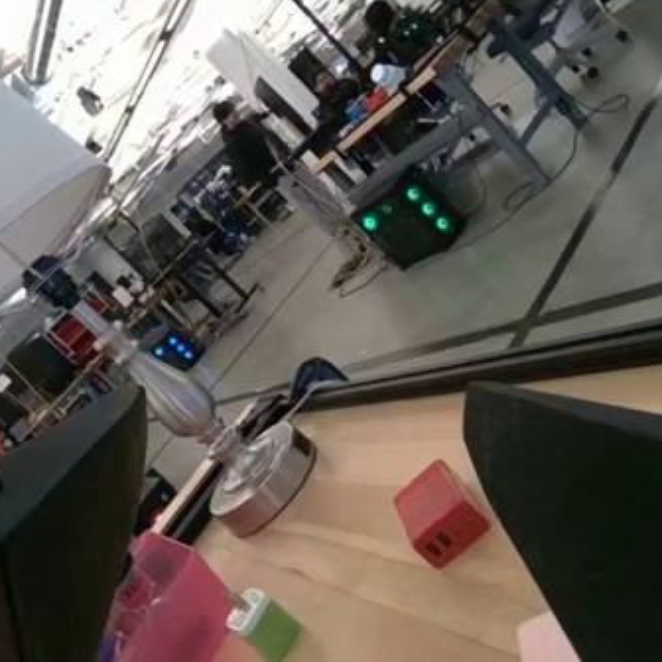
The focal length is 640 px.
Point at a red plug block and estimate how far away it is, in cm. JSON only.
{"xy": [442, 521], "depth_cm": 39.3}
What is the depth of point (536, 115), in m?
3.413
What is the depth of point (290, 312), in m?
4.968
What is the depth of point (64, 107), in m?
4.634
